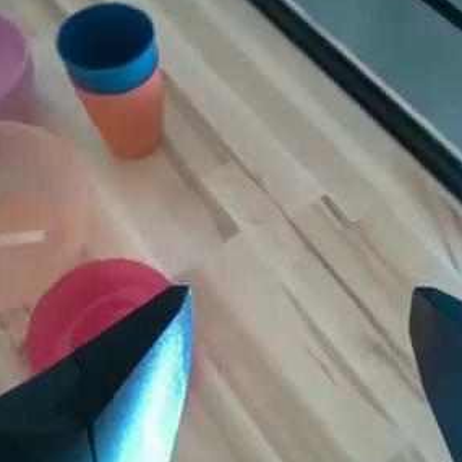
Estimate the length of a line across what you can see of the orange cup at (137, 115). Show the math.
Actual span ≈ 6.2 cm
Opposite edges: (95, 126), (163, 109)
Apparent span = √((163 − 95)² + (126 − 109)²) = 70 px
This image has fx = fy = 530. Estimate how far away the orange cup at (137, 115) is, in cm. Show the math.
Depth = focal length × actual span / apparent span = 530 × 6.2 / 70 = 46.9 cm
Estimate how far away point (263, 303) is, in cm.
44.8
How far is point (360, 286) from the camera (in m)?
0.456
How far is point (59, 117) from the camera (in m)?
0.542
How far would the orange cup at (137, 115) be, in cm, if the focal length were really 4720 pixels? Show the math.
Depth = focal length × actual span / apparent span = 4720 × 6.2 / 70 = 418.1 cm
